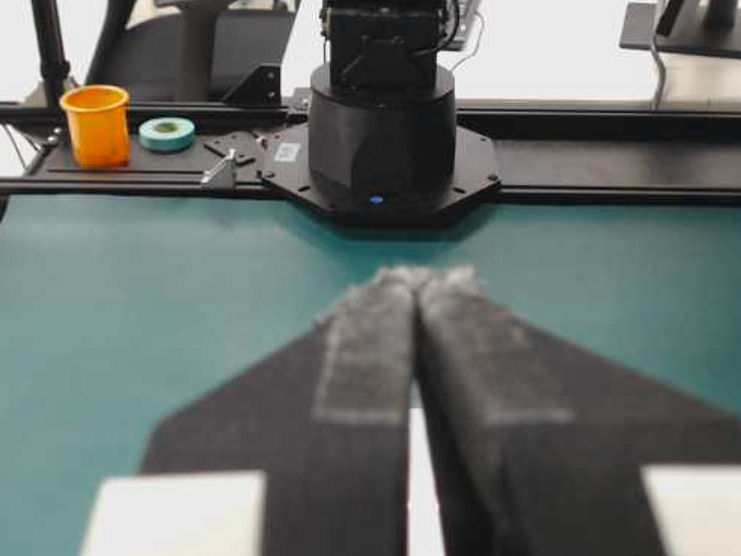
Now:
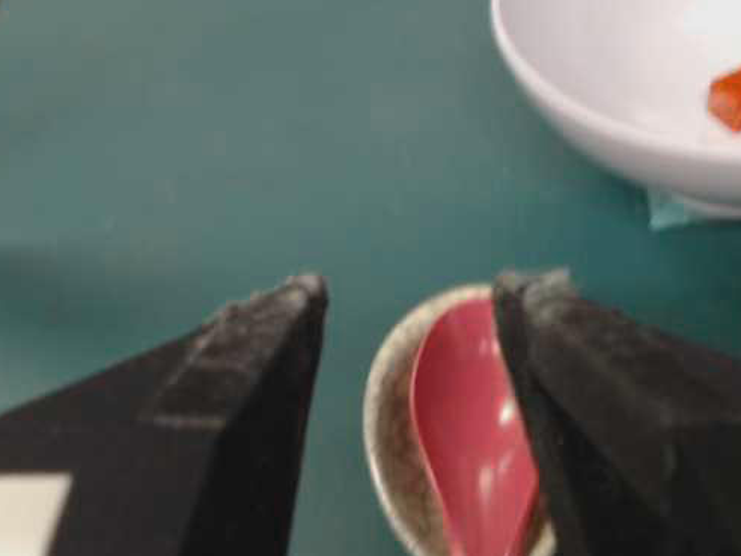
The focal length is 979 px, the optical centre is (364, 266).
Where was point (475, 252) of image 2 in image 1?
out of view
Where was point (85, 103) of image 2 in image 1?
out of view
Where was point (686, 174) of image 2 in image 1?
out of view
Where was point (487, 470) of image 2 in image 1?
out of view
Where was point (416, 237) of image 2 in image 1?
out of view
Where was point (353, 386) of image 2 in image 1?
out of view
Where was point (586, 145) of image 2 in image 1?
out of view
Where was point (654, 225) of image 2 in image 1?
out of view
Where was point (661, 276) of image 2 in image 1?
out of view
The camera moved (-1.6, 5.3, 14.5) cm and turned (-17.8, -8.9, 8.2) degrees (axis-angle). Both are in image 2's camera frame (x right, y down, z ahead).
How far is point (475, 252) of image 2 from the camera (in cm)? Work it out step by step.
In image 1: out of view, so can't triangulate
Depth ≈ 31.4 cm
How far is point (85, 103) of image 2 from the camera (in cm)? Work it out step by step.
In image 1: out of view, so can't triangulate
Depth ≈ 40.8 cm
